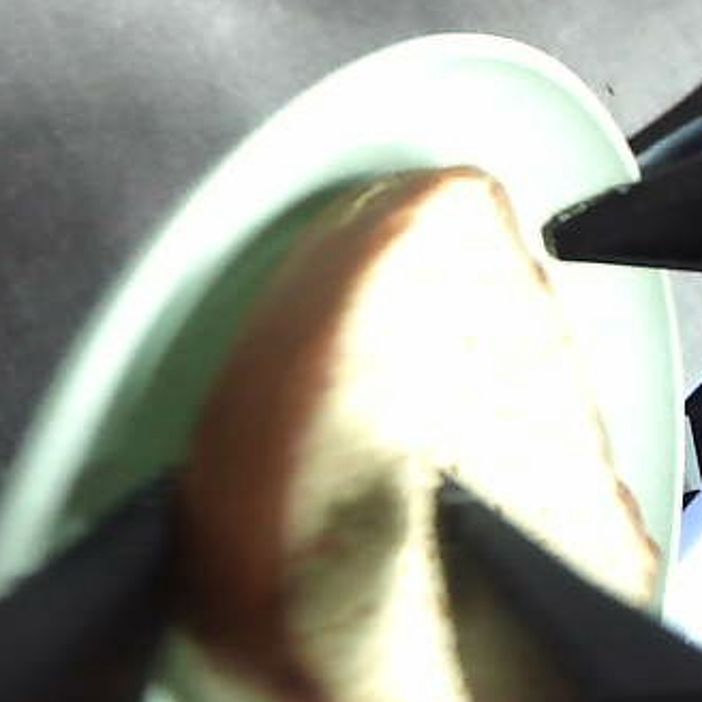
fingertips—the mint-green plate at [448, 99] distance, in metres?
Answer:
0.068 m
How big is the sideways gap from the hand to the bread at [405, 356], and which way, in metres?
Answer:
right: 0.013 m
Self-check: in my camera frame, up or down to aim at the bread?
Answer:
up
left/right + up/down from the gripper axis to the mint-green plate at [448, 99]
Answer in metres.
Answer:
right: 0.023 m / up: 0.048 m
